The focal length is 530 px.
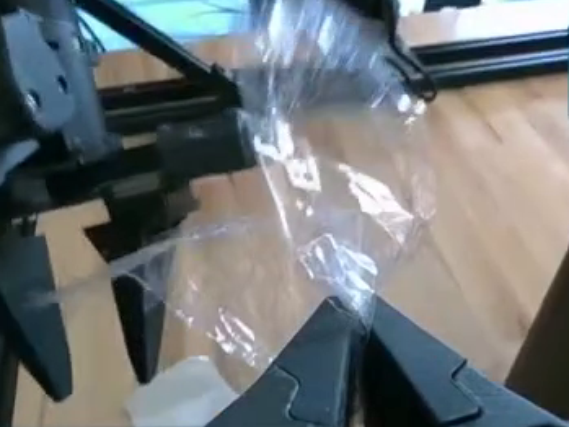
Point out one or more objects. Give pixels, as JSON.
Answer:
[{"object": "clear plastic wrapper", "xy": [321, 207]}]

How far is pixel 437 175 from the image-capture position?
0.543 metres

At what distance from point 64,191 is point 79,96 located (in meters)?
0.036

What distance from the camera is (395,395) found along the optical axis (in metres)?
0.073

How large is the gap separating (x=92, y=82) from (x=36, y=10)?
0.030 metres

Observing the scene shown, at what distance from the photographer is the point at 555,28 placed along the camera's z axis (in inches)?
28.77

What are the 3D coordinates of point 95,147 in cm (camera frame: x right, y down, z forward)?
(-7.0, -2.4, 20.1)

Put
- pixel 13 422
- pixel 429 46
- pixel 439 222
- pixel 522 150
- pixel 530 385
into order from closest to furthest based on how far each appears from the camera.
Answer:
1. pixel 530 385
2. pixel 13 422
3. pixel 439 222
4. pixel 522 150
5. pixel 429 46

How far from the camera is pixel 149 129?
0.597 metres

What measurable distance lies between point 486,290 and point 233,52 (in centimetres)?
44.9

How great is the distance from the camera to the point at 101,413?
0.380 meters

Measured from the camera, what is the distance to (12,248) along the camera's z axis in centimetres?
22.2

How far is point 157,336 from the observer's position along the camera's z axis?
22.4 centimetres

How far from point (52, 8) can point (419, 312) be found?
34.2 cm

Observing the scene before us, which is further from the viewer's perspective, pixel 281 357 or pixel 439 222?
pixel 439 222

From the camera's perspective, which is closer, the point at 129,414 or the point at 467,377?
the point at 467,377

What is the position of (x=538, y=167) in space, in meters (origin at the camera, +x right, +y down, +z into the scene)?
(0.269, -0.049, 0.548)

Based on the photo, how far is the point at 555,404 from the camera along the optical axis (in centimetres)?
27.8
